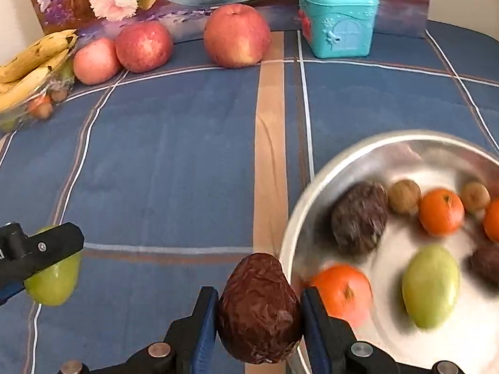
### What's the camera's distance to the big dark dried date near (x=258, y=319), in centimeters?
Roughly 9.9 cm.

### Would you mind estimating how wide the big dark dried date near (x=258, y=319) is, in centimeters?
Approximately 3.1 cm.

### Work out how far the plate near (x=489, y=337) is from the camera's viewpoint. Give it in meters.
It's about 0.150 m away.

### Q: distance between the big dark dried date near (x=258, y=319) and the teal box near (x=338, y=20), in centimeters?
It comes to 30.0 cm.

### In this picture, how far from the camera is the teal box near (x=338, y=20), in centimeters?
Looks like 24.8 cm.

